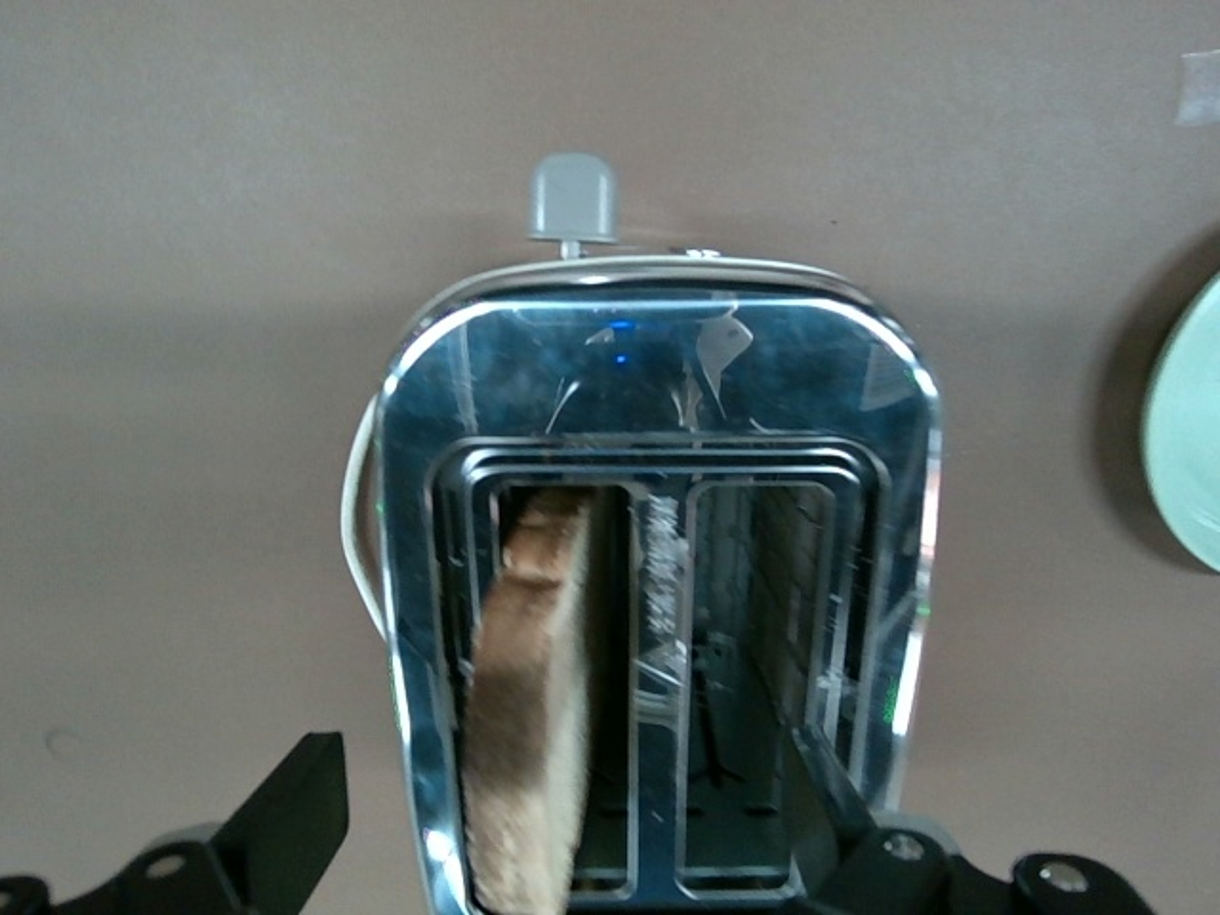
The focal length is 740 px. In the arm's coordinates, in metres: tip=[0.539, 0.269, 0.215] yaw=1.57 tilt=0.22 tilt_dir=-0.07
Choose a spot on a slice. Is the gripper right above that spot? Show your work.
Slice: pixel (528, 725)
Going straight down, the gripper lands at: (574, 696)
Offset right in the image ≈ -0.009 m
Offset up in the image ≈ 0.004 m
Image right, in the arm's axes = (cos(yaw), sin(yaw)) = (cos(1.57), sin(1.57)) = (0.001, 1.000)
Image up, in the arm's axes = (-sin(yaw), cos(yaw)) = (-1.000, 0.001)
Move = offset right × image right + offset up × image up = -0.009 × (0.001, 1.000) + 0.004 × (-1.000, 0.001) = (-0.004, -0.009) m
New position = tip + move = (0.539, 0.269) + (-0.004, -0.009) = (0.535, 0.260) m
Length of the move = √((-0.004)² + (-0.009)²) = 0.010 m
Lined up (within 0.02 m)? 0.010 < 0.02, so yes
